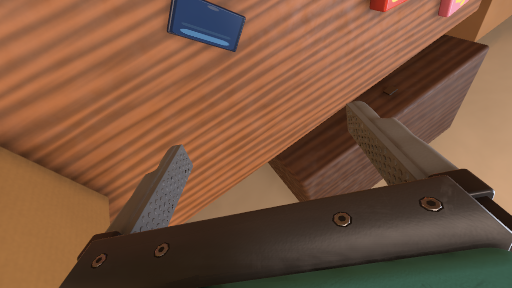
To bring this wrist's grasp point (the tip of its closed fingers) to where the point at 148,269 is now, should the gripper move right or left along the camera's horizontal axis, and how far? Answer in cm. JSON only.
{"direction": "left", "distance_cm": 3.3}

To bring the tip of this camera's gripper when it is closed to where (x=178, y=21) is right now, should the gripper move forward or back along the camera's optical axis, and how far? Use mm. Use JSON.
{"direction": "forward", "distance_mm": 255}

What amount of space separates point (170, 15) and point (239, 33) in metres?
0.14

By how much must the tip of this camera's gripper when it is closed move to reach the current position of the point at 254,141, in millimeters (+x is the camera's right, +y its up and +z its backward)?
(-10, 3, -558)

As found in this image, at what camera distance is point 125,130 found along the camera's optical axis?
488mm

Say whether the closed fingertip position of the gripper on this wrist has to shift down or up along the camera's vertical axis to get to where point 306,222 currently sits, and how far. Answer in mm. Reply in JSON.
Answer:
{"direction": "down", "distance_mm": 25}

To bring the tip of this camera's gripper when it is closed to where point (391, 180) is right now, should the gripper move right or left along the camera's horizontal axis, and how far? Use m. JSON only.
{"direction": "right", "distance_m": 0.054}

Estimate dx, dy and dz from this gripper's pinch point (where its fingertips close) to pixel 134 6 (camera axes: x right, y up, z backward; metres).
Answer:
(-0.207, 0.224, -0.219)

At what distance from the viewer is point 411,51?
83.9cm

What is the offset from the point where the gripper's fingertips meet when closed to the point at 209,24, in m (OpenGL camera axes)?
(-0.095, 0.228, -0.283)

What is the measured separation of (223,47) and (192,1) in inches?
3.97

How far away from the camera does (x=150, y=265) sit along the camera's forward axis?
60 mm

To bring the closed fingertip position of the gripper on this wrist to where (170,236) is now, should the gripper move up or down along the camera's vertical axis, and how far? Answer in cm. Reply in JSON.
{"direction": "down", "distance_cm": 3.2}

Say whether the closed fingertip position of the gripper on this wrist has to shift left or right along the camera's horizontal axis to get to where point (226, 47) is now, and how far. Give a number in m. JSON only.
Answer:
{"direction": "left", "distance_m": 0.068}

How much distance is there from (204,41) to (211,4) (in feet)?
0.22

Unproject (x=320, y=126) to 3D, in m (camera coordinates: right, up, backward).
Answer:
(0.258, 0.070, -0.895)

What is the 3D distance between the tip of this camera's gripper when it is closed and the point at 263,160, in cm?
64.3

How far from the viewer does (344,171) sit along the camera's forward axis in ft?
2.85

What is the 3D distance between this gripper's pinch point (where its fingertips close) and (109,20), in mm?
381

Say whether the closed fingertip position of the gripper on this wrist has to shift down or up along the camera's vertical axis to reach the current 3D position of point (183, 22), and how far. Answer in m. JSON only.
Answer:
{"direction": "up", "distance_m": 0.219}
